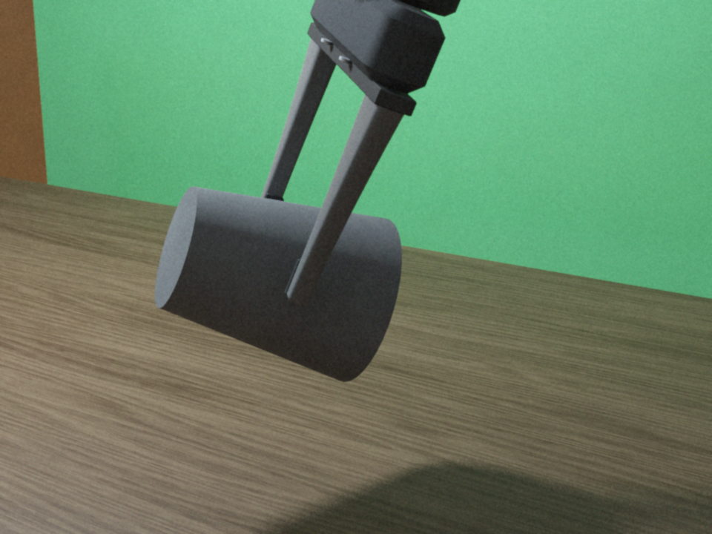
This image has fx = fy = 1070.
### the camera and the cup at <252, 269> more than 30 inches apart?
no

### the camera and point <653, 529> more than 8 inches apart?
yes

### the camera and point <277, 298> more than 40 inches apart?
no

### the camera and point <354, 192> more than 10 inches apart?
yes

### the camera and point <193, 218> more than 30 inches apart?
no

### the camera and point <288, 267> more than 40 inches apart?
no

